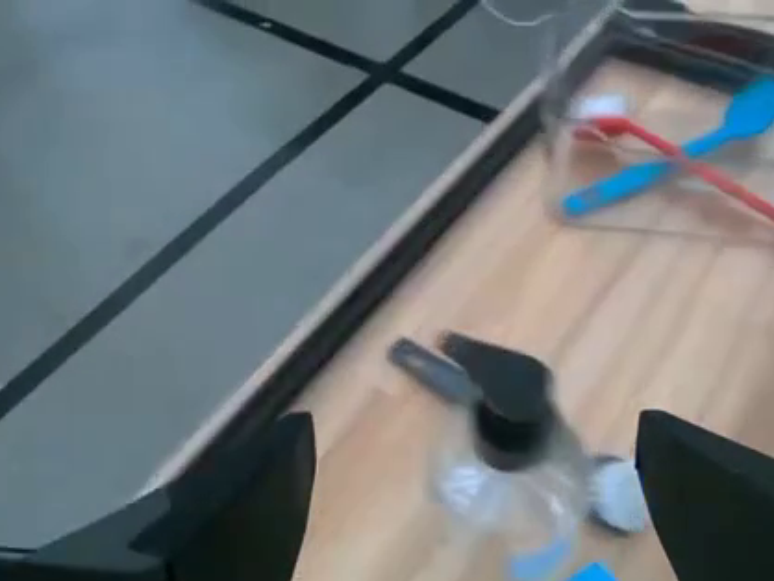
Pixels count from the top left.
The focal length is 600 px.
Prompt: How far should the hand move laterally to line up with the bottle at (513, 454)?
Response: Right 0.7 inches

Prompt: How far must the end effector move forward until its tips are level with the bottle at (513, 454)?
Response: 3.1 inches

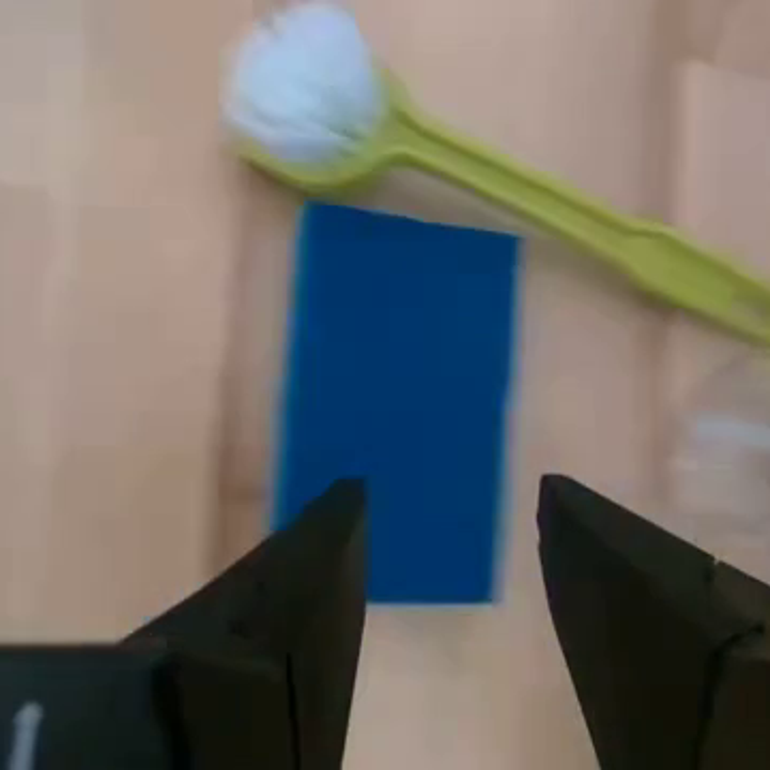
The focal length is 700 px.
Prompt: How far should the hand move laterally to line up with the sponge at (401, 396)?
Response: Left 0.3 inches

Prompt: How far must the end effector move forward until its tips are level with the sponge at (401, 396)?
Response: 3.1 inches

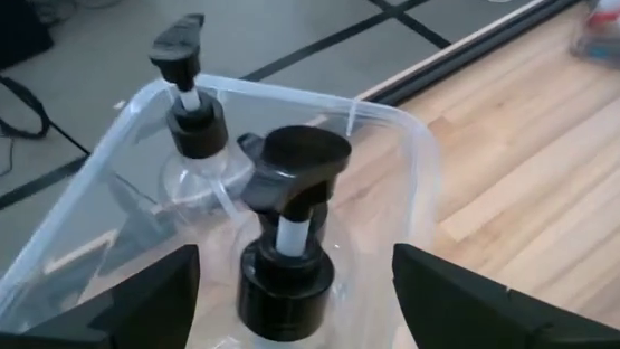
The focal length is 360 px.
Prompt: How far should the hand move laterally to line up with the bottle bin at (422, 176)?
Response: Right 2.8 inches

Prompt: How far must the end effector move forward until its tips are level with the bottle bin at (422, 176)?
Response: 3.4 inches

